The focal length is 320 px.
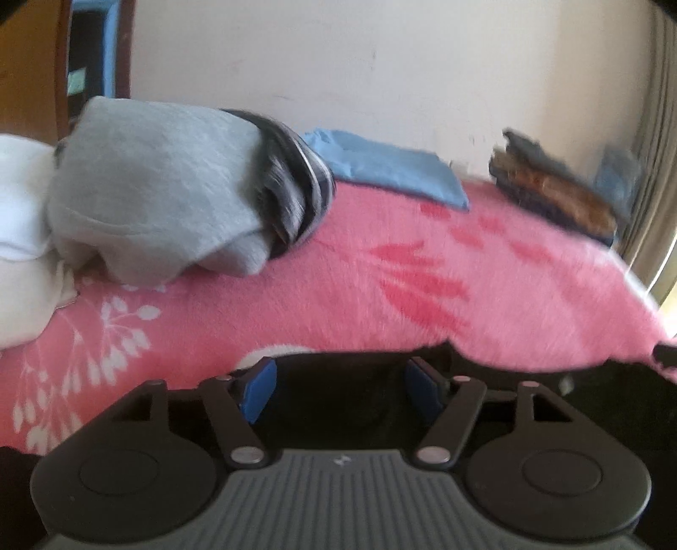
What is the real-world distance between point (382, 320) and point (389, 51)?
1311mm

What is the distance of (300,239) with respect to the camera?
26.3 centimetres

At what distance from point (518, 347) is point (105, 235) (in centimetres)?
31.6

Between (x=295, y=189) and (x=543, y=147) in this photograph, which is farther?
(x=543, y=147)

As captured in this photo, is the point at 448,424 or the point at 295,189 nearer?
the point at 448,424

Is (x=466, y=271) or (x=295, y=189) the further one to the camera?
(x=466, y=271)

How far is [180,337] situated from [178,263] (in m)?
0.052

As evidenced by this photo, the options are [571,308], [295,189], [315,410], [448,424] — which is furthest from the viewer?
[571,308]

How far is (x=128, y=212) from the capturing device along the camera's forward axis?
162 mm

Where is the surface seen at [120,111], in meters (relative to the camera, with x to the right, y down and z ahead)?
(-0.155, -0.127, 0.158)

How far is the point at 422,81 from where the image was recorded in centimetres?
109.9

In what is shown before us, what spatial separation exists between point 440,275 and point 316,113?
1236mm

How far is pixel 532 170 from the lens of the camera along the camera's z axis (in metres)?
0.425

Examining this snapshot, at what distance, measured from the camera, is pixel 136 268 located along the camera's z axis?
0.594 feet

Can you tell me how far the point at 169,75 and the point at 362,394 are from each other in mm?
1745

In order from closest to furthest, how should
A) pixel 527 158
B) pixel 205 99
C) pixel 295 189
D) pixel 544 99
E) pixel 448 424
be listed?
pixel 448 424 → pixel 295 189 → pixel 527 158 → pixel 544 99 → pixel 205 99

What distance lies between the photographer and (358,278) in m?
0.268

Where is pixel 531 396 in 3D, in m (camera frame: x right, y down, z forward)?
(0.057, 0.032, 0.078)

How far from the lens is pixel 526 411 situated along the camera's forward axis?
7.0 cm

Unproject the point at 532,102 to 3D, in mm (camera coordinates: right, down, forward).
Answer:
(872, -842, 1039)

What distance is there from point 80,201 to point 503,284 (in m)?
0.379

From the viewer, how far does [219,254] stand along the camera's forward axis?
20.2 cm

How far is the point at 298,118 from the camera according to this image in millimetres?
1263
